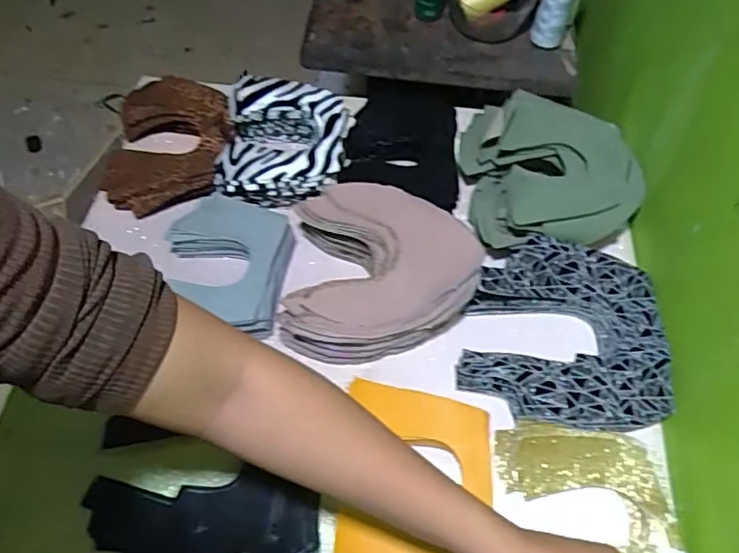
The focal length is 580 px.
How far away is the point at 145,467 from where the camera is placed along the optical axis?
49.6cm

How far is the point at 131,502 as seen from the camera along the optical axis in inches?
18.99

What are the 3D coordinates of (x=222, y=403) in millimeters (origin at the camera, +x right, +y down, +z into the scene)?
(-82, 71, 328)

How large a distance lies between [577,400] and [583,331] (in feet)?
0.375

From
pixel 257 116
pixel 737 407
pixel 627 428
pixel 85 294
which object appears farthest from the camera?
pixel 257 116

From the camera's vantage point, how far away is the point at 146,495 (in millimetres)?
483

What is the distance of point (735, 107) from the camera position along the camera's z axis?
494mm

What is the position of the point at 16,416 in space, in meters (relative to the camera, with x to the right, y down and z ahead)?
(-0.323, 0.128, 0.536)

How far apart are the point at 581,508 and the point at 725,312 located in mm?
209

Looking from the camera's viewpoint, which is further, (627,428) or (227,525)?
(627,428)

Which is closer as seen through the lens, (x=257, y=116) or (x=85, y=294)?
(x=85, y=294)

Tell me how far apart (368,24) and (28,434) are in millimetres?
671

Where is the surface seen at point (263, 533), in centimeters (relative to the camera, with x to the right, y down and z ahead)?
(-8.2, 20.0, 45.5)

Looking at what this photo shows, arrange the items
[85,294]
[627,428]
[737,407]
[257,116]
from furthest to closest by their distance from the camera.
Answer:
1. [257,116]
2. [627,428]
3. [737,407]
4. [85,294]

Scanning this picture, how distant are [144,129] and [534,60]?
0.528 metres

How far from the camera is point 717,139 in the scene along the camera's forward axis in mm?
511

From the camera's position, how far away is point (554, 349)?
0.602m

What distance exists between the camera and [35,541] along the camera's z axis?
470mm

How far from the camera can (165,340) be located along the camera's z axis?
297 mm

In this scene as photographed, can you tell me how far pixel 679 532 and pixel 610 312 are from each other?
0.653 feet

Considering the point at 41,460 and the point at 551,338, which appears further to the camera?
the point at 551,338

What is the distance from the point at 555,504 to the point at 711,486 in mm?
124

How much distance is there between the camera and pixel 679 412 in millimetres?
522
